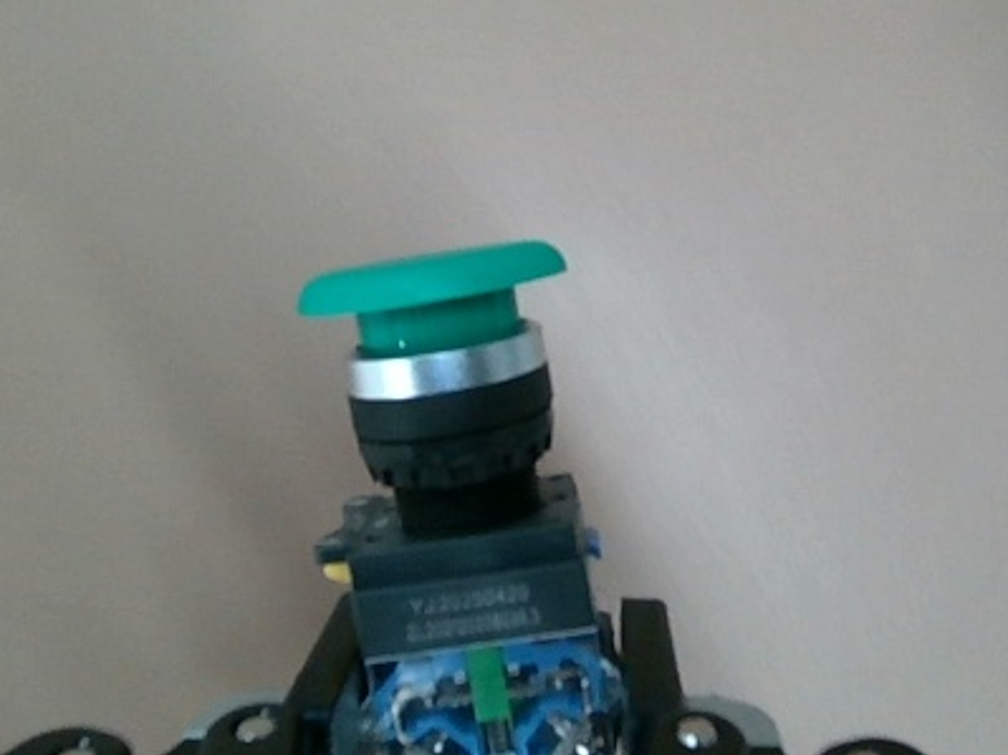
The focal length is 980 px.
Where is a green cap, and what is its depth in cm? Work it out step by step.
Location: (450, 299)
Edges: (427, 255), (441, 350)
Size in the image = √((441 − 427)² + (350 − 255)²) = 96 px
Physical size ≈ 1.3 cm
Distance from the camera = focal length × physical size ÷ size in the image = 980 × 1.3 ÷ 96 = 13.3 cm
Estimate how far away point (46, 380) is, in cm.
30.1
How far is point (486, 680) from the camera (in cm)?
13.5
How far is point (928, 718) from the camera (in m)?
0.30
